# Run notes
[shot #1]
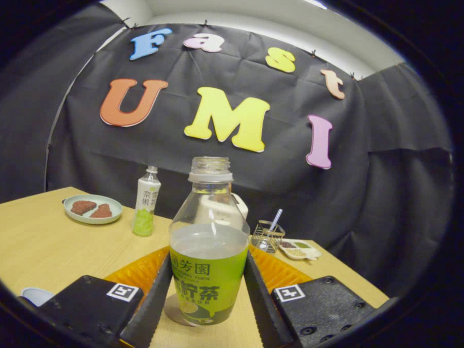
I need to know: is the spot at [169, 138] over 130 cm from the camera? No.
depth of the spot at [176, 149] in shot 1 63.2 cm.
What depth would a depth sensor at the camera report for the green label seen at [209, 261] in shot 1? 9.2 cm.
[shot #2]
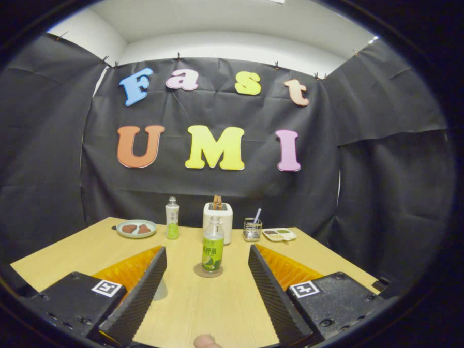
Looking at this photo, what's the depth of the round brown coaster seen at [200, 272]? 41.1 cm.
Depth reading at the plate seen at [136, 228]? 65.6 cm.
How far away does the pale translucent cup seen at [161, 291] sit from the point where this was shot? 26.4 cm.
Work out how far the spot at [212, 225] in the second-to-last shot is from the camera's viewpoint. 10.4 cm.
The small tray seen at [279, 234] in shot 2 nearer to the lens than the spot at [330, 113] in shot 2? Yes.
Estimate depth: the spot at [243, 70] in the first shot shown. 71.0 cm.
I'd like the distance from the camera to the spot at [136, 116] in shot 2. 90.2 cm.
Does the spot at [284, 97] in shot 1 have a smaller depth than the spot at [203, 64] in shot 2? Yes.
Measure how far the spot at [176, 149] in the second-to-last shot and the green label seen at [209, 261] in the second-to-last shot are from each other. 60.4 cm.
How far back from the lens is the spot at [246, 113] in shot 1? 70.1 cm.
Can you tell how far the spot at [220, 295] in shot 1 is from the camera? 9.6 cm.
